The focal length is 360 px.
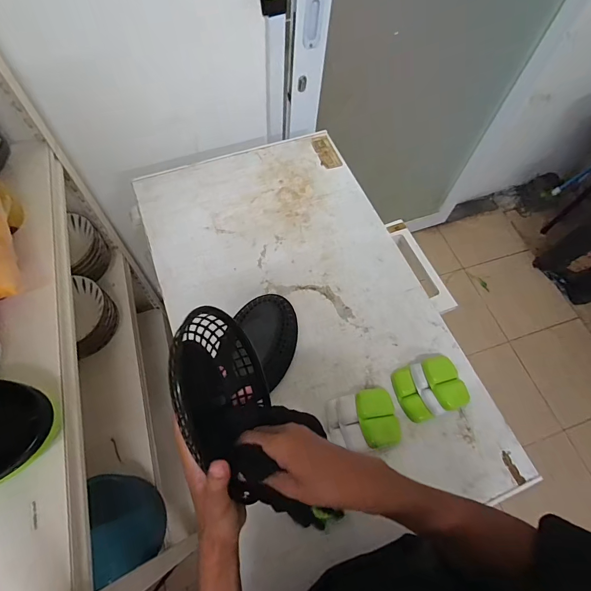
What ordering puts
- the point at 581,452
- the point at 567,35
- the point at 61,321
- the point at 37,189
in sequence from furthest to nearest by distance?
the point at 581,452, the point at 567,35, the point at 37,189, the point at 61,321

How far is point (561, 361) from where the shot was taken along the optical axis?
1589 millimetres

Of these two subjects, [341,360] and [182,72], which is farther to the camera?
[182,72]

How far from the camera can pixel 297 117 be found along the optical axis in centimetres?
101.1

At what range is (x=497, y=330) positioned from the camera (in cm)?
165.2

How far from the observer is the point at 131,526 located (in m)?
0.74

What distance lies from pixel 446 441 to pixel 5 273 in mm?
767

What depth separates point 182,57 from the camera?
875mm

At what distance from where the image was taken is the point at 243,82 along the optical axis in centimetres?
92.8

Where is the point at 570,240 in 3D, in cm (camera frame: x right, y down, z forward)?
(119.0, -23.9, 157.7)

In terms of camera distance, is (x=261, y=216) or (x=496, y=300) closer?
(x=261, y=216)

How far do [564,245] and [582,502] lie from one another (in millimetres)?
1049

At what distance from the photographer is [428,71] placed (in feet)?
3.83

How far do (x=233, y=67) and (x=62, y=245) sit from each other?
1.917 feet

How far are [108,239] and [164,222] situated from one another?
34.1 cm

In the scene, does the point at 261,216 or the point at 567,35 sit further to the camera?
the point at 567,35

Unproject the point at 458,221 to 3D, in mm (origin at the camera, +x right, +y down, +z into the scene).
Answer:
(845, -385, 1886)

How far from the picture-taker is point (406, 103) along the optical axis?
1258mm

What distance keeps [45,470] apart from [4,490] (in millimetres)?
55

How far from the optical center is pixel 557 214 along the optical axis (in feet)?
6.01

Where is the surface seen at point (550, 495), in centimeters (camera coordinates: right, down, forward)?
(102.1, 79.9, 145.7)

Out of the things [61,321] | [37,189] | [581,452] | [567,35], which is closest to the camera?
[61,321]

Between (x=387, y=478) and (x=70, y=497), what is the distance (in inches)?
17.16
